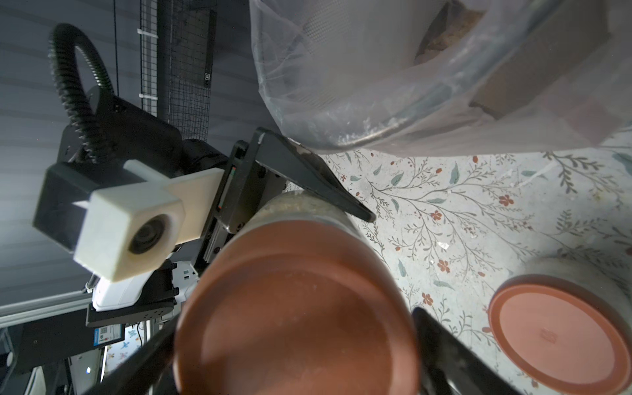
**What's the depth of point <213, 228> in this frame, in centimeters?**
16.5cm

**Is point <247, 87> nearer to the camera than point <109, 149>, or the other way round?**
point <109, 149>

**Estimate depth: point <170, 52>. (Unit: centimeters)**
52.6cm

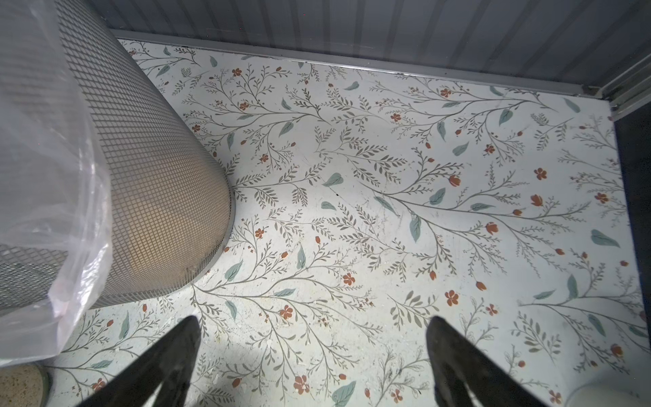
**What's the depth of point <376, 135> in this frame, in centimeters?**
36.4cm

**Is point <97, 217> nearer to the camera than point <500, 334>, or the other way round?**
point <97, 217>

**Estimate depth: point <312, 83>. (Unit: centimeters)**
40.6cm

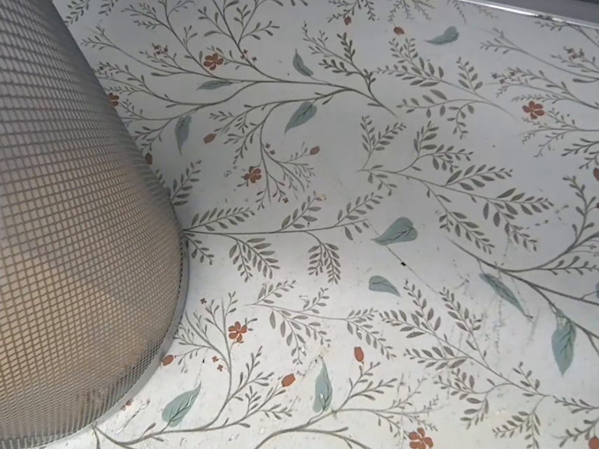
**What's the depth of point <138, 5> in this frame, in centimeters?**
44.0cm

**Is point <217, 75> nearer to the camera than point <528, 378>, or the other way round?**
point <528, 378>

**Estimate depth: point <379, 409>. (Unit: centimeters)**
29.4cm

